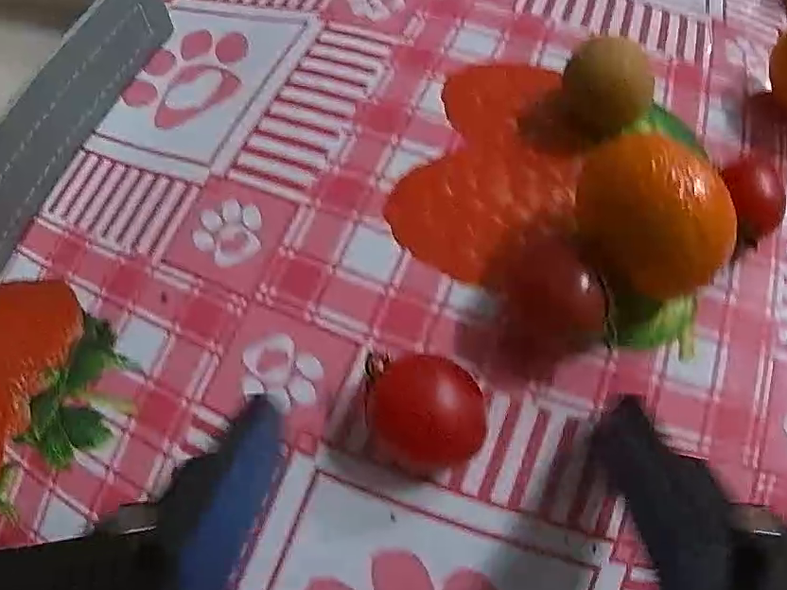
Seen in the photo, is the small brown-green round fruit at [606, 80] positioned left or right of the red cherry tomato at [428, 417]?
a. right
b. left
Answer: a. right
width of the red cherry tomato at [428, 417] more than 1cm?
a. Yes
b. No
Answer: a. Yes
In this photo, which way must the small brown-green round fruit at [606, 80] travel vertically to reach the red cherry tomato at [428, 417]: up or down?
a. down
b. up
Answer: a. down
